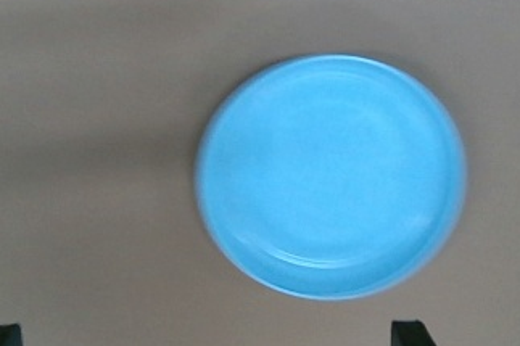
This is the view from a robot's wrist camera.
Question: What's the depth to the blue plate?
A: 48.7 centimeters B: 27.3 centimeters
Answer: A: 48.7 centimeters

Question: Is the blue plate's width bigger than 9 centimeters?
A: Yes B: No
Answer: A: Yes

